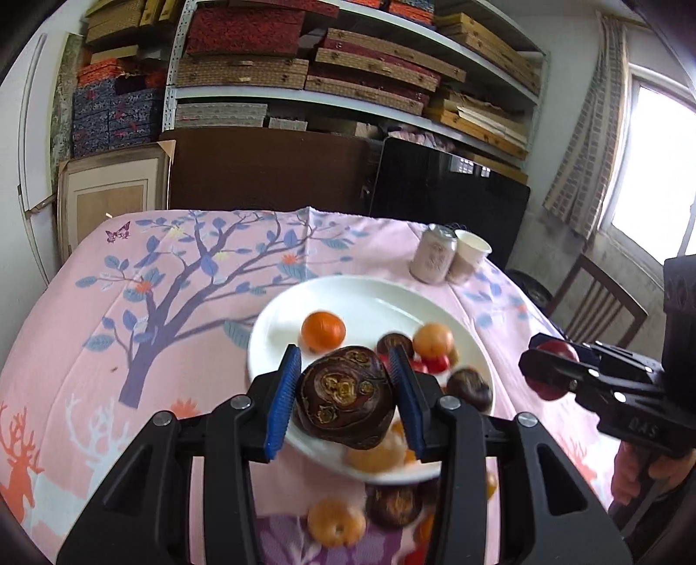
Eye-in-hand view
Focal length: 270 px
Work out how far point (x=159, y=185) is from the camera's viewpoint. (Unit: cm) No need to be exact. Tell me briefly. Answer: The distance from the camera to point (x=159, y=185) is 81 cm.
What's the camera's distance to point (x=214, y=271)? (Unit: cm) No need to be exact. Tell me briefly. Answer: Looking through the camera, point (x=214, y=271) is about 35 cm away.
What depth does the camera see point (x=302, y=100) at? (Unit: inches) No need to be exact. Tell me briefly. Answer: The distance between the lens and point (x=302, y=100) is 34 in.
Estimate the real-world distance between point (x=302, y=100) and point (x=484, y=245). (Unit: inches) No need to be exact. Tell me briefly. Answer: Measured point to point, point (x=302, y=100) and point (x=484, y=245) are 36 in apart.
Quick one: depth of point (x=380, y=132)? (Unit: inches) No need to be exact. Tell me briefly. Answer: The distance from the camera to point (x=380, y=132) is 45 in.
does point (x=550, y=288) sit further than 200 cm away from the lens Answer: no
